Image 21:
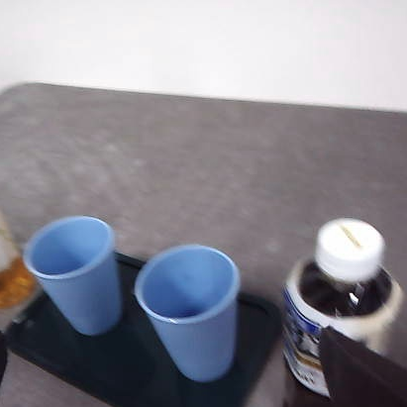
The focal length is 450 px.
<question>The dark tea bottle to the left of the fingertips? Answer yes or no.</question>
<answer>no</answer>
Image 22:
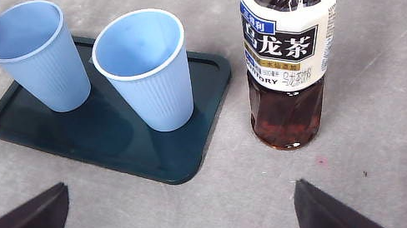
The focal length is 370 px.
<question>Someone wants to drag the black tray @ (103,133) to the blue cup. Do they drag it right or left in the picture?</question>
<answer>left</answer>
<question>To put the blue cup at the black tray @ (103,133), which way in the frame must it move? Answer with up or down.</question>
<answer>down</answer>
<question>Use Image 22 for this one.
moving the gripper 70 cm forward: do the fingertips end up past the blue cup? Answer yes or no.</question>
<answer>yes</answer>
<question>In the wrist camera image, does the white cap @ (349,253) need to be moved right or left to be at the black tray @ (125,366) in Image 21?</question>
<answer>left</answer>
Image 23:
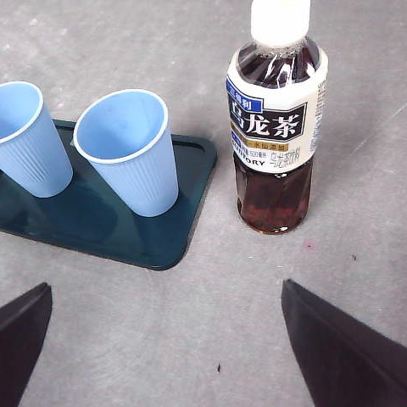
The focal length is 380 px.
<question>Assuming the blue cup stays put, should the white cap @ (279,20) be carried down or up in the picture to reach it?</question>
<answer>down</answer>
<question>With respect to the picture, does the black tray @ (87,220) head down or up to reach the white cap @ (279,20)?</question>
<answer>up</answer>
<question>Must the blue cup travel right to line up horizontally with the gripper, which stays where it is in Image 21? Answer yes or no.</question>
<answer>no</answer>
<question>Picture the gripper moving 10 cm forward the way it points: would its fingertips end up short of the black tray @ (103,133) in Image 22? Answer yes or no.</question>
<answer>yes</answer>
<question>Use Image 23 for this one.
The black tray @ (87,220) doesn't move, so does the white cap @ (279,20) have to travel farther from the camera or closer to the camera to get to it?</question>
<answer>farther</answer>
